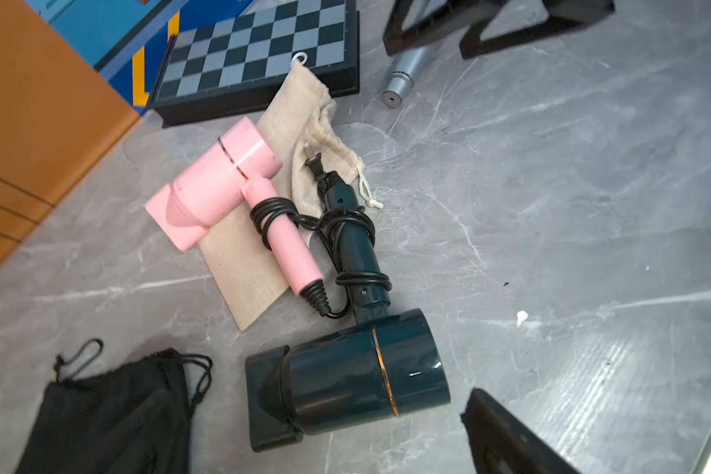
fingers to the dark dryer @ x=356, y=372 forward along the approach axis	8.8 cm
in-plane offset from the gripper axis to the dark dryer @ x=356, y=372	Right: 2.5 cm, then down: 8.9 cm
